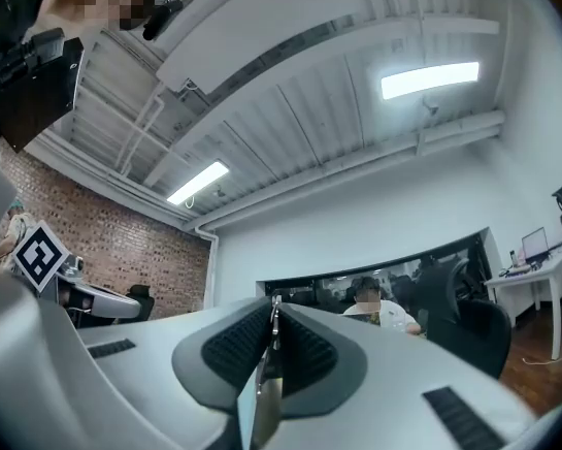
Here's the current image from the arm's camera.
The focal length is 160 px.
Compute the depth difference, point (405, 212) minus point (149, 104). roughly 2.5 feet
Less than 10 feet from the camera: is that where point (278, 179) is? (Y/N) Y
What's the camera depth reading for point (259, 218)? roughly 9.0 feet
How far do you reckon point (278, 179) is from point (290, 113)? roughly 3.4 feet
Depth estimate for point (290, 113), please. roughly 4.6 feet
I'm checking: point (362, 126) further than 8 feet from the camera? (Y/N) N
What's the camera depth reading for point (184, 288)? roughly 7.5 feet
